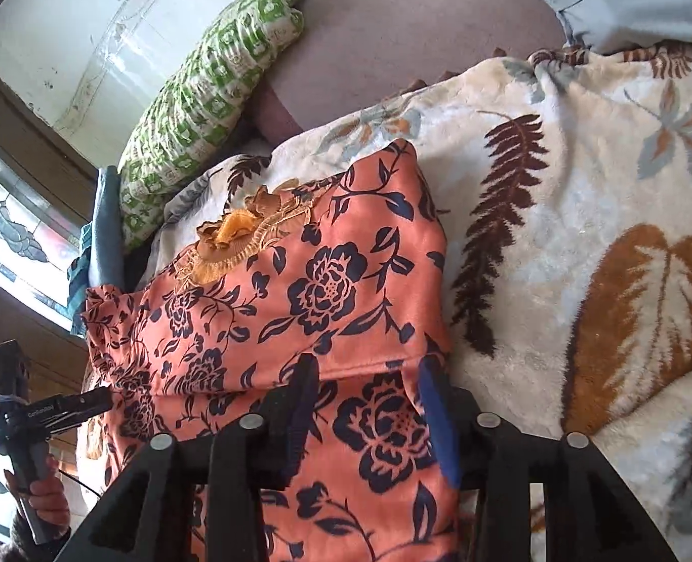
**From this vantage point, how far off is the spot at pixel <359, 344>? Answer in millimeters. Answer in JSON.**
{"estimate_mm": 185}

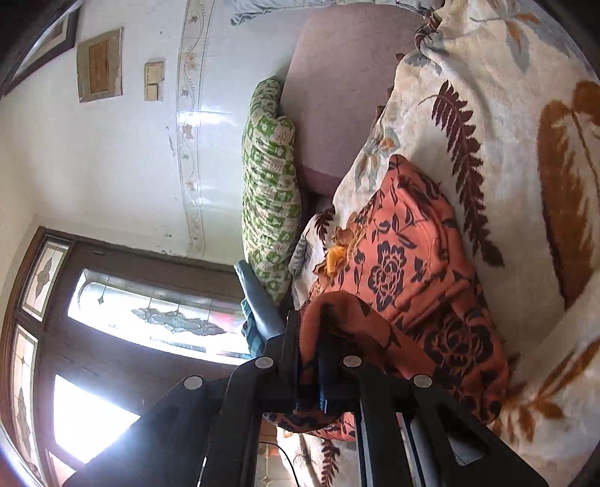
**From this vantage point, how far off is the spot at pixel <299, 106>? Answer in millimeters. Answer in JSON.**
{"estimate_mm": 433}

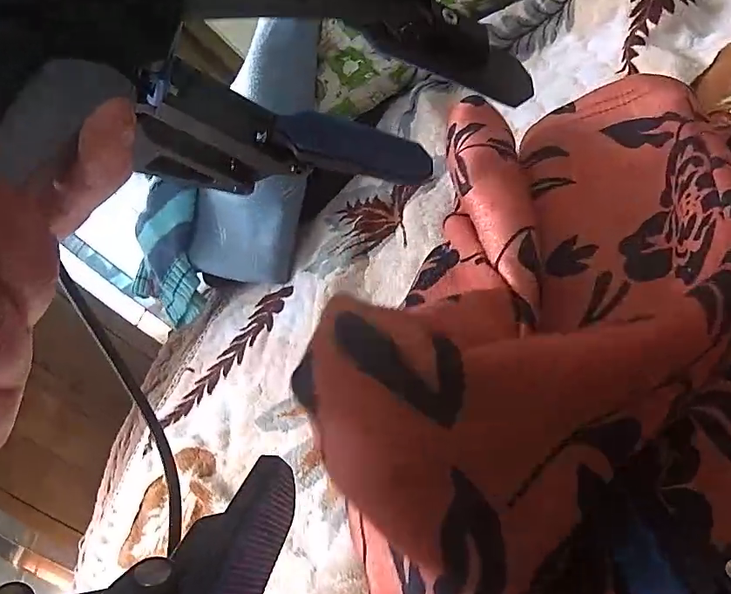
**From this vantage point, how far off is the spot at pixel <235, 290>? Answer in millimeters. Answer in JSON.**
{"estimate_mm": 552}

